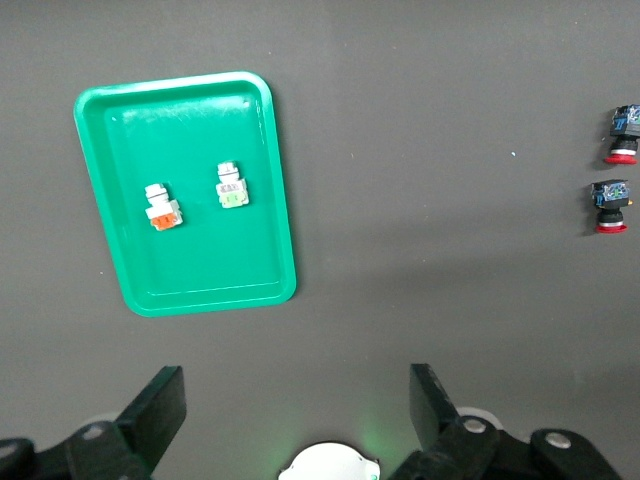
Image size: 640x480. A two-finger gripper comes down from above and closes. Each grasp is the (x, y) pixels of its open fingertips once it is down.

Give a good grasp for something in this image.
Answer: [[212, 188], [252, 178]]

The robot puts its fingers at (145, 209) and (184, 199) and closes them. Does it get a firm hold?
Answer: Yes

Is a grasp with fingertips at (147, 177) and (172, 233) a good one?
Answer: Yes

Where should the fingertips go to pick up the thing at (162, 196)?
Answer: [[141, 214], [188, 196]]

